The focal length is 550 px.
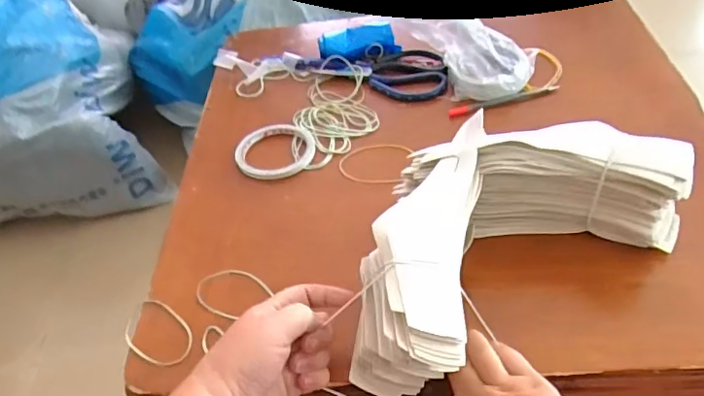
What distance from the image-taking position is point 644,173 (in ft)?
1.50

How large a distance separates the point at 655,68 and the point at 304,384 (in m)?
0.59

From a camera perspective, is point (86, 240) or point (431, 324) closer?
point (431, 324)

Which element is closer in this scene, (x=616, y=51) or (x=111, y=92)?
(x=616, y=51)

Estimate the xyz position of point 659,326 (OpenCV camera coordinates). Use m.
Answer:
(0.264, 0.110, 0.470)

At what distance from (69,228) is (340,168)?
807 mm

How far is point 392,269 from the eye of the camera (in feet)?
1.33

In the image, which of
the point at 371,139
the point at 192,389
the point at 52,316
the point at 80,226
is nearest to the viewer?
the point at 192,389

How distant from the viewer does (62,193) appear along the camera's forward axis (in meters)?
1.11

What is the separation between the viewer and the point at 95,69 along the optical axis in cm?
115.6

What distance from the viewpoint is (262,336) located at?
384mm

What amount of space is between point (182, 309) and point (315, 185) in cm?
19.7

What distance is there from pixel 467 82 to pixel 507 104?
5.6 centimetres

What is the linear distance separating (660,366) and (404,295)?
22.5 cm

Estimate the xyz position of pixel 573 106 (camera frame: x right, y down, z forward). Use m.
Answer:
(0.267, -0.111, 0.660)

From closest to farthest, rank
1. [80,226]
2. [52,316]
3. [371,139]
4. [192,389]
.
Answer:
[192,389]
[371,139]
[52,316]
[80,226]

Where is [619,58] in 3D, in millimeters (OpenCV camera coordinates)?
(349, -182, 714)

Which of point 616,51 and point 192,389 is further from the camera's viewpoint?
point 616,51

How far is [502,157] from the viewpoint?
1.588 ft

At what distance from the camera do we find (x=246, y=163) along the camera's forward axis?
0.64 m

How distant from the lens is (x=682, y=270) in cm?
49.9

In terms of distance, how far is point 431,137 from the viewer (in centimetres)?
66.1

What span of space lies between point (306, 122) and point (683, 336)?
45.9 centimetres
